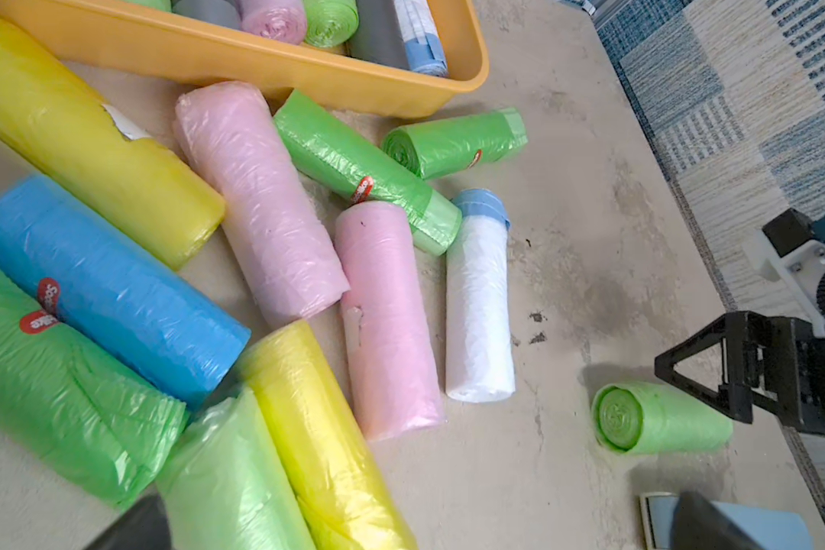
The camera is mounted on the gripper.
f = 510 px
Question: If the pink roll near (231, 143) and the white roll near (480, 346) traded places, would the white roll near (480, 346) end up to the right or left of the pink roll near (231, 143)?
A: right
B: left
Answer: B

Question: Assuming x increases rightward, does the pink roll near (231, 143) have a smaller x-coordinate than the image's centre pixel?
A: no
B: yes
Answer: B

Question: If the picture were mirrored top-to-bottom, would the white roll near (480, 346) then sit nearer the top edge than the pink roll near (231, 143)?
A: yes
B: no
Answer: A

